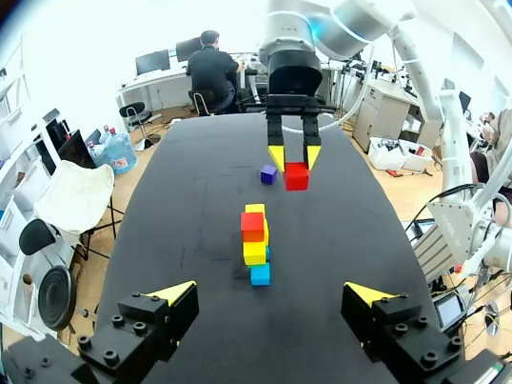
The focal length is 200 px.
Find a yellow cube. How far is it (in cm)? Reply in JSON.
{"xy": [254, 251], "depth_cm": 27.3}
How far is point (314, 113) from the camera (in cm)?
26.2
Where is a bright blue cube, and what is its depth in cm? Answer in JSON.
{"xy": [261, 272], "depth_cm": 31.2}
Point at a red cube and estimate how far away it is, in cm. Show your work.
Position in the image: (296, 171)
Endpoints: (296, 162), (296, 190)
Size in pixels = 190 - 162 = 28 px
Actual size ~ 3.9 cm
Distance = focal length * actual size / size in pixels = 200 * 3.9 / 28 = 27.9 cm
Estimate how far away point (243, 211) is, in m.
0.43
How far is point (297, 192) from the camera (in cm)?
47.5
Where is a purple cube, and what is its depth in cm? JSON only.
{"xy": [269, 171], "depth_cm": 47.1}
